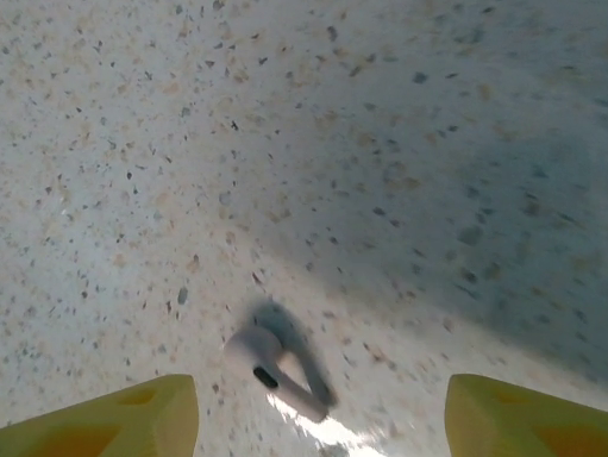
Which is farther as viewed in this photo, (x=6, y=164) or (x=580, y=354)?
(x=6, y=164)

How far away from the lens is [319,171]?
122 mm

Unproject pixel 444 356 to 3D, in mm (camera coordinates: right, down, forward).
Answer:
(34, 31, 113)

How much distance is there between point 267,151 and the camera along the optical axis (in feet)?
0.418

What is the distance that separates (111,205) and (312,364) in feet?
0.270

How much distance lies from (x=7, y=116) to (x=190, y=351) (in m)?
0.109

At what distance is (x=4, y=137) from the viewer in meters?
0.169

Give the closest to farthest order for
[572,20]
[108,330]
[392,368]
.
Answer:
[572,20], [392,368], [108,330]

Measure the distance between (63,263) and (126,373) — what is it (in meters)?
0.044

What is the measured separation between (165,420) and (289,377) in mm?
50

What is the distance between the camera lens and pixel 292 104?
0.123m

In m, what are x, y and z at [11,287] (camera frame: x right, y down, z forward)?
(-0.109, 0.022, 0.175)

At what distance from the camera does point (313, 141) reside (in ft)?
0.400

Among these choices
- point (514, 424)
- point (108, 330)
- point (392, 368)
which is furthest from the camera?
point (108, 330)

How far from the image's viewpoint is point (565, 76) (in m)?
0.098

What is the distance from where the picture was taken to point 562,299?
102 millimetres

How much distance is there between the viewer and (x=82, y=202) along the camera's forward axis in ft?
0.513

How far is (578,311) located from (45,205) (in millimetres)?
165

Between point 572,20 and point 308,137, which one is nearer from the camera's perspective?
point 572,20

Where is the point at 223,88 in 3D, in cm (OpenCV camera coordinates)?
(-2.3, -3.9, 13.1)

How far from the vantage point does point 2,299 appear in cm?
17.7

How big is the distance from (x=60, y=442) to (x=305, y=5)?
0.357ft
